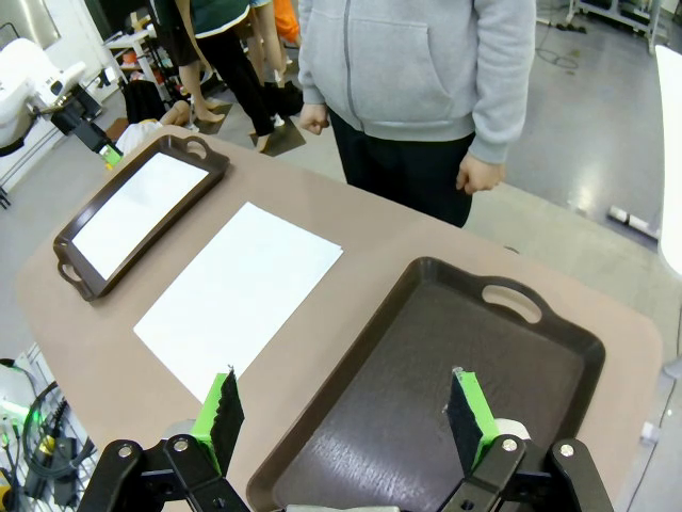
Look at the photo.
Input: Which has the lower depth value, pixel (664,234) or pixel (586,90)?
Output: Pixel (664,234).
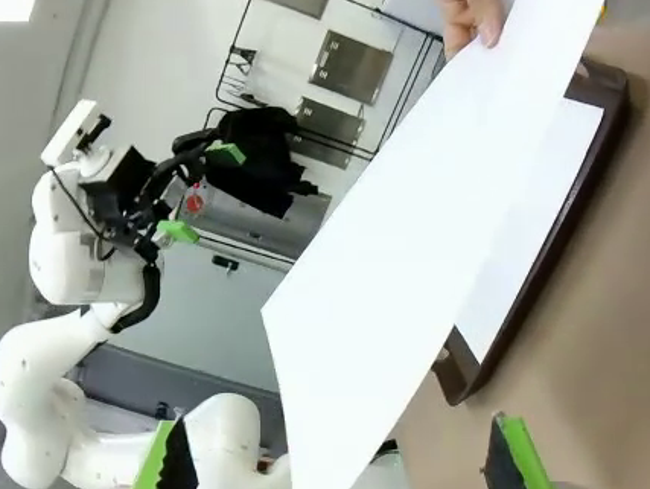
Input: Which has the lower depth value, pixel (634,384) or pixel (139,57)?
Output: Pixel (634,384).
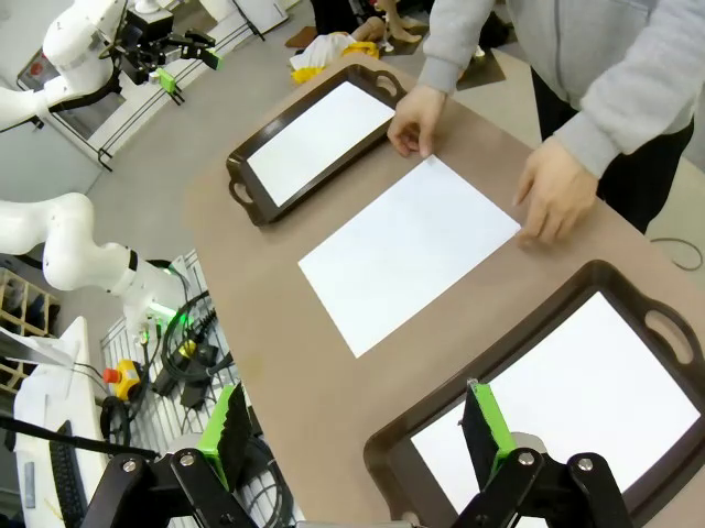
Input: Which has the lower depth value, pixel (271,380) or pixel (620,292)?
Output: Pixel (620,292).
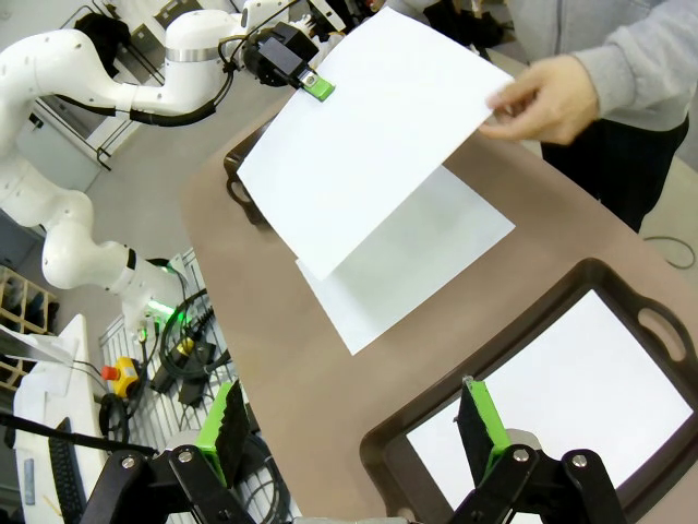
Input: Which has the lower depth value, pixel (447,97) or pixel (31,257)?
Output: Pixel (447,97).
